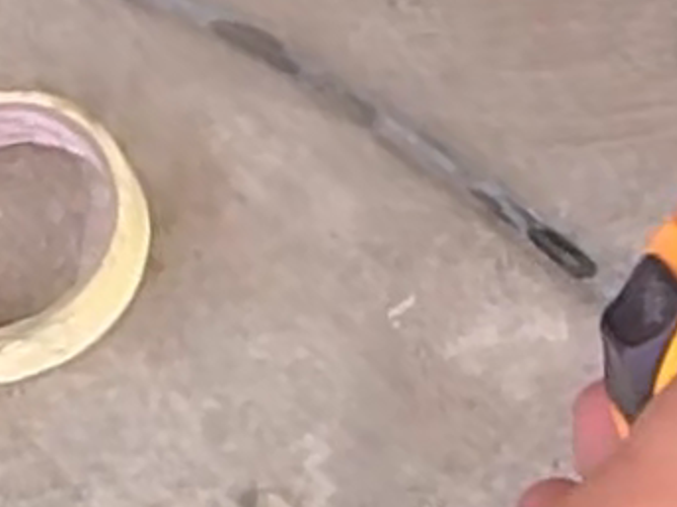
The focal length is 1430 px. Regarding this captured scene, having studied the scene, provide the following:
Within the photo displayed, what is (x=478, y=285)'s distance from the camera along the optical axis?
45.6 cm

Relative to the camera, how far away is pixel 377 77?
19.05 inches

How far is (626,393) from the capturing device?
188 millimetres

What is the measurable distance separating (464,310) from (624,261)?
2.13 inches

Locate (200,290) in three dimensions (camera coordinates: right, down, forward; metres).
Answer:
(-0.044, 0.012, 0.462)

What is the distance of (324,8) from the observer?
497mm

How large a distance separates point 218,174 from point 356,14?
0.076 metres

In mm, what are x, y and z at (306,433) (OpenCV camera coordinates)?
(-9, 54, 442)

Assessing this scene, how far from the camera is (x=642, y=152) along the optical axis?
46.9 cm

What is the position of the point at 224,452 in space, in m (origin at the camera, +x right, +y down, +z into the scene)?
(-0.035, 0.060, 0.442)

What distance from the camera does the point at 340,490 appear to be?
43.6 centimetres

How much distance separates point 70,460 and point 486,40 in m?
0.195

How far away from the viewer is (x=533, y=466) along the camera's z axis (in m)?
0.431

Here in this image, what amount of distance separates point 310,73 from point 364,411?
118 mm

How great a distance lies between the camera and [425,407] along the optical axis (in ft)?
1.452

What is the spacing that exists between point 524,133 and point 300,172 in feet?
0.248

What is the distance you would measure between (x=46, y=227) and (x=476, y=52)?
6.17 inches

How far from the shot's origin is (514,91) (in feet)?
1.573
